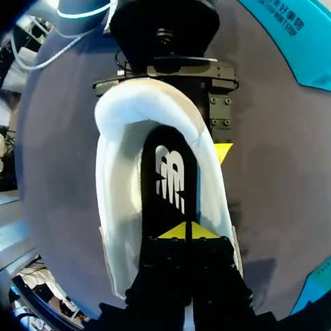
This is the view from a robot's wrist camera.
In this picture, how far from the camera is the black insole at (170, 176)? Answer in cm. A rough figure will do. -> Around 13 centimetres.
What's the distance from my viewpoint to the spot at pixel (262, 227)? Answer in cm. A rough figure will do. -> I'd say 15 centimetres.
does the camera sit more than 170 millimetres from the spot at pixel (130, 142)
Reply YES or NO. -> NO.
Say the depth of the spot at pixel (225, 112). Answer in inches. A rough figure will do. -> Roughly 5 inches.
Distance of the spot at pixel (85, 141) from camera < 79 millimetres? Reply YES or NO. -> NO.
